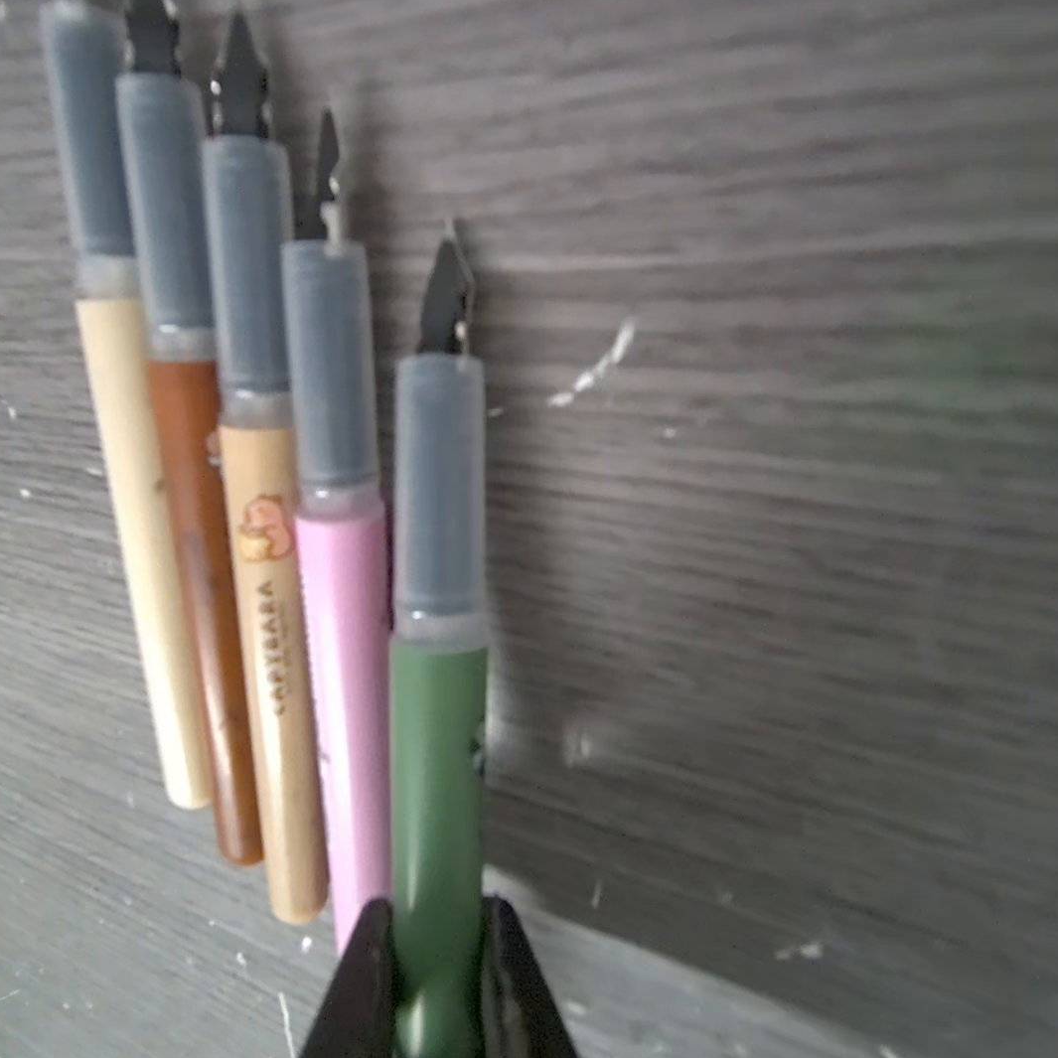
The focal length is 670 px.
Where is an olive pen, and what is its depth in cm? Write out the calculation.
Pixel: (439, 645)
Opposite edges: (391, 682), (486, 682)
Apparent size = 486 - 391 = 95 px
Actual size: about 1.1 cm
Distance = focal length * actual size / apparent size = 670 * 1.1 / 95 = 7.8 cm
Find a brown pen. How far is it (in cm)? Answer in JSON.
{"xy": [161, 114], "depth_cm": 8.4}
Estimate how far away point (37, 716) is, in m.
0.149
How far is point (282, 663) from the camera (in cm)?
9.9
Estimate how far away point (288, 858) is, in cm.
10.8
